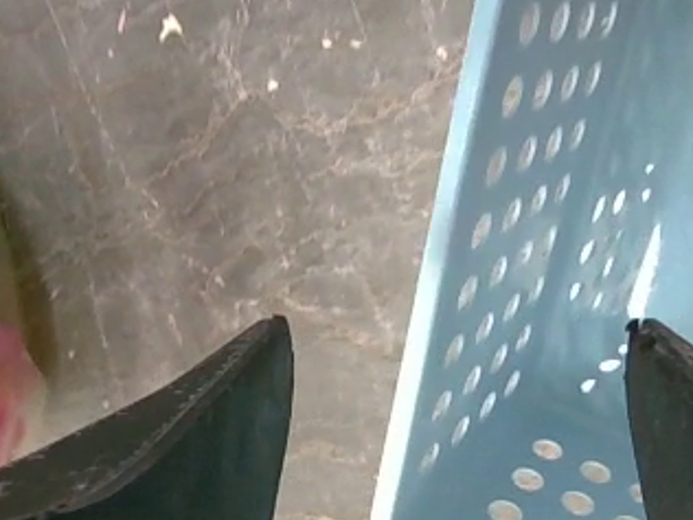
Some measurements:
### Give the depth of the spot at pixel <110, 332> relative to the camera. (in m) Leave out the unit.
0.366

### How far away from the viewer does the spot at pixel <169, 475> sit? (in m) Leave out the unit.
0.092

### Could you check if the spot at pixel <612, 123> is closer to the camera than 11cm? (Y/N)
N.

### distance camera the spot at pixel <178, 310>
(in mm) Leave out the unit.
341

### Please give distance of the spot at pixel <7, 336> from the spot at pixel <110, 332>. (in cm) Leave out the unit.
3.9

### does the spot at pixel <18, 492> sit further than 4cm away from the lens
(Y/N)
Y.

